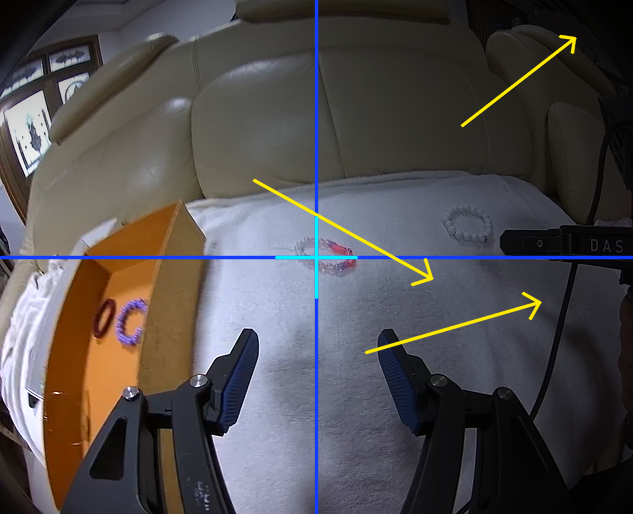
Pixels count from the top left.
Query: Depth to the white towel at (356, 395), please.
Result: roughly 141 millimeters
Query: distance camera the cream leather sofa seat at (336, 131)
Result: roughly 299 millimeters
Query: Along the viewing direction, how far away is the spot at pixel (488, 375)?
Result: roughly 130 millimeters
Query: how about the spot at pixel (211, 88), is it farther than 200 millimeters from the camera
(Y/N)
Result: Y
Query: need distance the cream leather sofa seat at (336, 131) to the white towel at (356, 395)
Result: roughly 318 millimeters
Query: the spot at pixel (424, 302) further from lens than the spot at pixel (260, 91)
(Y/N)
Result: N
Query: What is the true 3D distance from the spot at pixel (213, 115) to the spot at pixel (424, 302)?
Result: roughly 418 millimeters
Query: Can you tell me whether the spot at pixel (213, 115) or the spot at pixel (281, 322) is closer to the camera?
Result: the spot at pixel (281, 322)
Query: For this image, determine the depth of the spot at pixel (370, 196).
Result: roughly 299 millimeters
